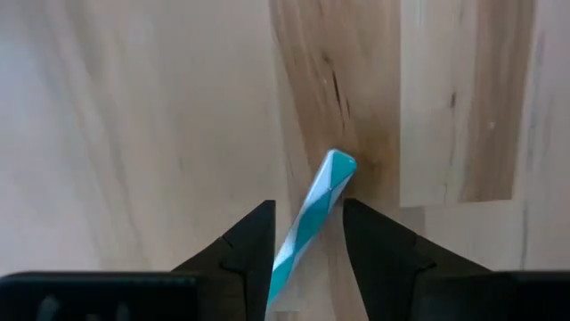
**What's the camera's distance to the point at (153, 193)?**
11.4 centimetres

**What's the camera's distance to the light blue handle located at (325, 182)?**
9.8 centimetres

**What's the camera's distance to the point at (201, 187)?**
11.2 centimetres

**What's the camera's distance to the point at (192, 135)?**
10.7 centimetres

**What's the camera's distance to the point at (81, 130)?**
10.9 centimetres

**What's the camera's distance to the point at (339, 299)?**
12.2 centimetres

